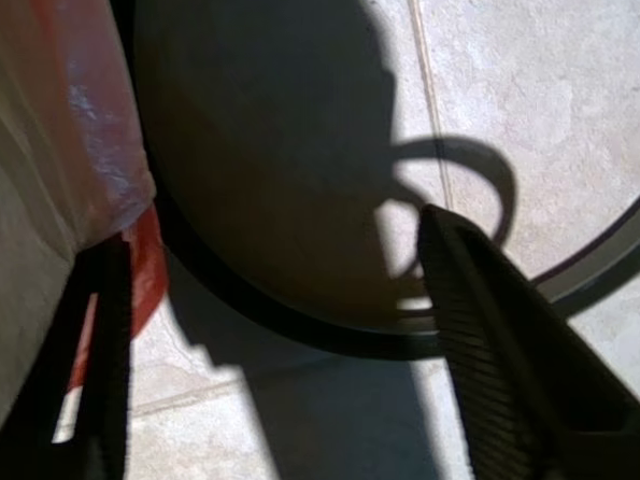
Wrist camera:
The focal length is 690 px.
Operator: What is the true 3D distance from the point at (265, 186) to the point at (154, 11) (cm)?
Robot: About 8.0 centimeters.
Operator: If I'm looking through this camera, how far away is the point at (427, 351) (cm)?
Robot: About 30.3 centimeters.
Operator: depth from camera for the point at (399, 185)
[cm]
Robot: About 29.3 centimeters.
Operator: So which is further, the point at (154, 11) or the point at (527, 159)?
Robot: The point at (527, 159).
Operator: need distance the point at (427, 351) to the point at (488, 131)
[cm]
Robot: About 9.4 centimeters.
Operator: Depth of the point at (252, 393) from the viewer (cm)?
Robot: About 32.0 centimeters.
Operator: From where this photo was taken, how far away is the point at (488, 131) (cm)?
Robot: About 29.1 centimeters.
